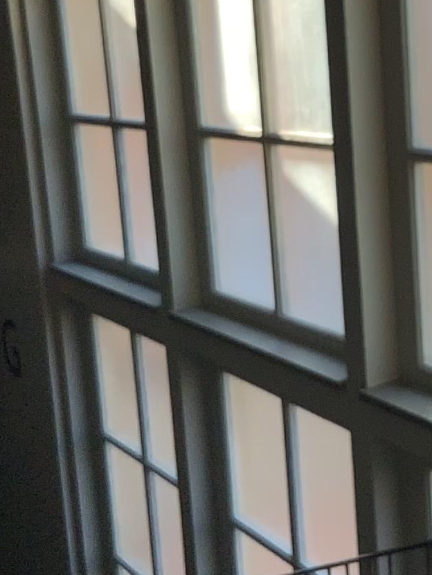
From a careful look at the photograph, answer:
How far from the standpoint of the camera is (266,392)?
4888mm

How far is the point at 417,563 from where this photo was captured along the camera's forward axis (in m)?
4.46

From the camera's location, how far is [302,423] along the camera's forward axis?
4726 mm

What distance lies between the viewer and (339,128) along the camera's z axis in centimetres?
408

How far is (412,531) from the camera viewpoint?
14.5ft

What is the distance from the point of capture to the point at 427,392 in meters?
4.16

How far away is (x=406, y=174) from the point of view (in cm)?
409
